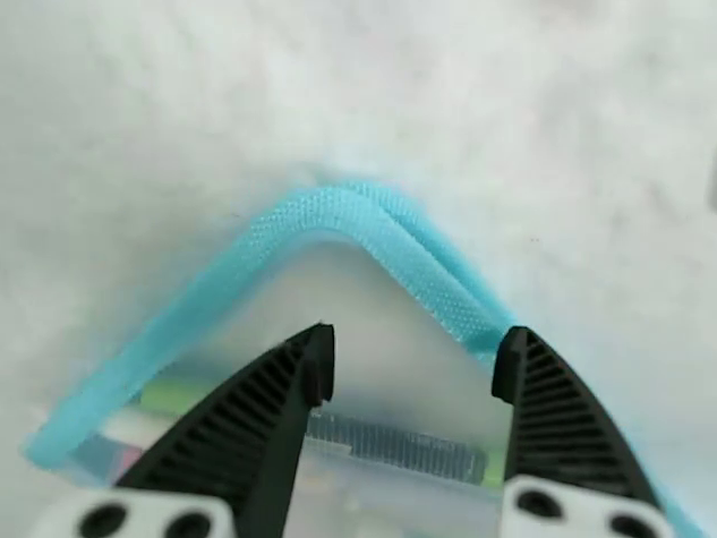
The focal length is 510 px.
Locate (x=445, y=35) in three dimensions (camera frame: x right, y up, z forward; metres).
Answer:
(0.021, 0.057, 0.124)

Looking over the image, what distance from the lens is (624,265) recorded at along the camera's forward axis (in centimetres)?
15.0

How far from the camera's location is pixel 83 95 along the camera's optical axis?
5.24 inches

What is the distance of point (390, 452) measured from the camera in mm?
184

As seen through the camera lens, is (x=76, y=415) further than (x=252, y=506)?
Yes

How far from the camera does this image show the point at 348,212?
5.58 inches

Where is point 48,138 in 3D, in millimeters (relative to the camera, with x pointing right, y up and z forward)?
(-84, 35, 138)

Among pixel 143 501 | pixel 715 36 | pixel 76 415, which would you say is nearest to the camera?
pixel 143 501

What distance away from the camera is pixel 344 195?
0.459ft

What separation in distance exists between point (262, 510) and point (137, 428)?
0.332ft

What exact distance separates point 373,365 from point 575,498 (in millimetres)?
97

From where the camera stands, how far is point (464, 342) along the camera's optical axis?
14.3cm

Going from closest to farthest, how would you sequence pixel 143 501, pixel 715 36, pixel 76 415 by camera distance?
pixel 143 501 < pixel 715 36 < pixel 76 415

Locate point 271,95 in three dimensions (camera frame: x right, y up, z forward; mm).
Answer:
(-22, 45, 132)

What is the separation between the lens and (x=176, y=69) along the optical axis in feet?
0.426

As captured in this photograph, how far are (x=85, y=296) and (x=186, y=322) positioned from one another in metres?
0.032

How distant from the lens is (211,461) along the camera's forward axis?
8.7cm

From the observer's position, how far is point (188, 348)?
0.543 feet

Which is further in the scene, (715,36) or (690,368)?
(690,368)

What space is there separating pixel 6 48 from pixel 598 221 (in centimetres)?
16.2

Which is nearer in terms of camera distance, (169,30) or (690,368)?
(169,30)

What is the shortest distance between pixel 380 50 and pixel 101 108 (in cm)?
7.4
